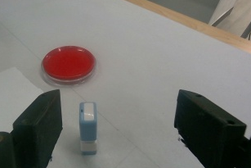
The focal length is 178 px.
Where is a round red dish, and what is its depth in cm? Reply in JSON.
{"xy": [69, 65], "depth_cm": 26.0}
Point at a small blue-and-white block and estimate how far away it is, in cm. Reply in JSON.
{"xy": [87, 127], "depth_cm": 14.6}
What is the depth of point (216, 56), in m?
0.32
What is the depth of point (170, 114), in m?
0.22
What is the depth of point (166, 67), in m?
0.29
